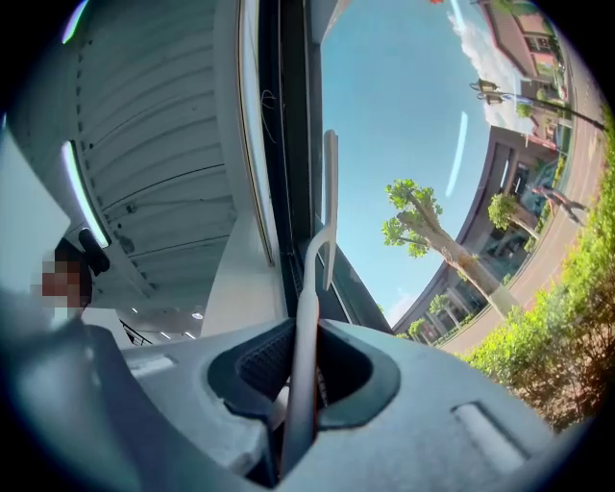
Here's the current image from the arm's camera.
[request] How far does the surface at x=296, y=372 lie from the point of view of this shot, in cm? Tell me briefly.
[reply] Relative to the camera, the surface at x=296, y=372 sits at a depth of 7.7 cm.
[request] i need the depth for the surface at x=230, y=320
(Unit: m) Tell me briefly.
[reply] Seen from the camera, the surface at x=230, y=320 lies at a depth of 0.316 m.
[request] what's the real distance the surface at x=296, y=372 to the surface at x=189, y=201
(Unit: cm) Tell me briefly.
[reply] Going straight from the surface at x=296, y=372 to the surface at x=189, y=201 covers 158.4 cm.
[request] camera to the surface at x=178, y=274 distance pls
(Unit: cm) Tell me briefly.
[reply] The camera is separated from the surface at x=178, y=274 by 147.6 cm.
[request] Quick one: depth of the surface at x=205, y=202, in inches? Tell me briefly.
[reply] From the lens, the surface at x=205, y=202 is about 45.0 in away.
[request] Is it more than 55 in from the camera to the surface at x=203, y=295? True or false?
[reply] True.
